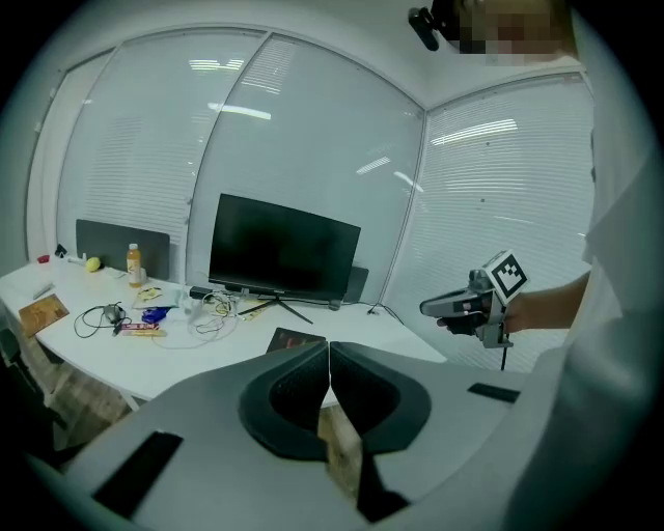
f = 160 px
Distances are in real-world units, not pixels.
Going straight from the spot at pixel (313, 144) to the spot at pixel (270, 142) covers 22.6 centimetres.
In this image, the depth of the spot at pixel (387, 176) is roughly 90.6 centimetres.
For the spot at pixel (342, 194) versus the spot at pixel (256, 186), closer to the camera is the spot at pixel (256, 186).
Given the spot at pixel (270, 142) and the spot at pixel (408, 254), the farther one from the lens is the spot at pixel (408, 254).
As the crow flies, the spot at pixel (329, 166) to the spot at pixel (342, 194) is 17.2 centimetres.
